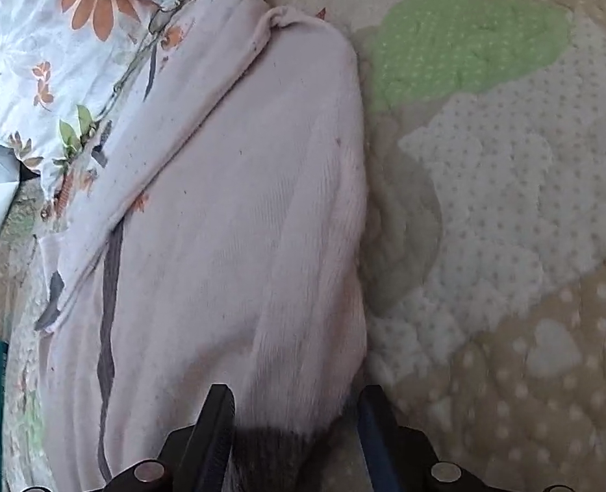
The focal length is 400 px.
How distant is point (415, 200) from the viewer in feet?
0.426

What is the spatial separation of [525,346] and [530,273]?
2.0 centimetres

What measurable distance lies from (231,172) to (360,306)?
0.105 meters

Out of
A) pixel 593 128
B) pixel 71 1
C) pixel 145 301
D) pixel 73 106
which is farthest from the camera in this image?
pixel 73 106

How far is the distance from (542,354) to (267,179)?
127 millimetres

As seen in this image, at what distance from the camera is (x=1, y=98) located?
0.538 meters

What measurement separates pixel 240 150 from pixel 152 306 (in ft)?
0.307

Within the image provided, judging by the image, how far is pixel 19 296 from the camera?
589 mm

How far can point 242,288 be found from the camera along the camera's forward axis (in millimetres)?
152

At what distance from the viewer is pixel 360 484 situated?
0.348 feet

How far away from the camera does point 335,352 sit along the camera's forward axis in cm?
12.0

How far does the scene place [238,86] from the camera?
233 mm

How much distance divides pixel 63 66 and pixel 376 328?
0.611 metres

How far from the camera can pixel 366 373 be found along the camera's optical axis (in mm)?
120

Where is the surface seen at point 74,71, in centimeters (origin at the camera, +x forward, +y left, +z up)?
(49.1, 33.9, 27.5)

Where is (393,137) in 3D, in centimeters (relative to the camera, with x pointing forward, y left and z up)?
(14.6, -3.4, 4.2)

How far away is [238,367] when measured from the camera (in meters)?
0.138

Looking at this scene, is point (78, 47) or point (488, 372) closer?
point (488, 372)

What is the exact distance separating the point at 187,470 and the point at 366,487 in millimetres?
59

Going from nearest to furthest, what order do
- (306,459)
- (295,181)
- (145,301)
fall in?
1. (306,459)
2. (295,181)
3. (145,301)

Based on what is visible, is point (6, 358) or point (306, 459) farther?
point (6, 358)

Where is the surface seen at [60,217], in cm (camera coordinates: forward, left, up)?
(53.8, 37.4, 5.4)

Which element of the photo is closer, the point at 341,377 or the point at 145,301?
the point at 341,377
